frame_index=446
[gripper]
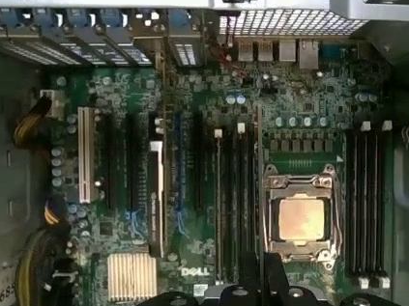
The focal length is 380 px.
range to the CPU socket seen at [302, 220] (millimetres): 352
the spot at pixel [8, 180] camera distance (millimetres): 302
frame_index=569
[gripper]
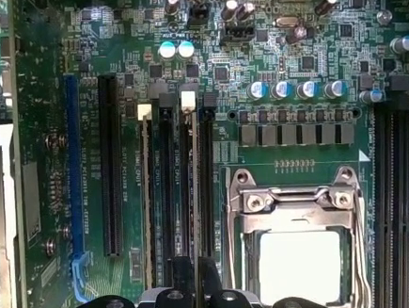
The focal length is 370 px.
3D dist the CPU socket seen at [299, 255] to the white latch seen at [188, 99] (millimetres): 98
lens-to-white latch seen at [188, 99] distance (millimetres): 173
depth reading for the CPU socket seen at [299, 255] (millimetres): 196
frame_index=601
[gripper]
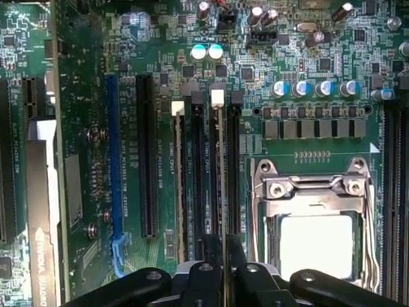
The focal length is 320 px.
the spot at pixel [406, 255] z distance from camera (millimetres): 196
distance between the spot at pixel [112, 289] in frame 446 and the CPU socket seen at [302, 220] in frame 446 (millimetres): 187
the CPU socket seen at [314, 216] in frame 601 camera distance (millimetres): 186
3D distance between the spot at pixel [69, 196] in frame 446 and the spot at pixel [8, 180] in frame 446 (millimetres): 64
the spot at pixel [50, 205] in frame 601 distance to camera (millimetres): 114
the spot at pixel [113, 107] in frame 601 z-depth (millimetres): 177
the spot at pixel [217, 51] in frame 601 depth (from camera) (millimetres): 174
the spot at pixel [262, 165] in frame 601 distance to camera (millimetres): 187
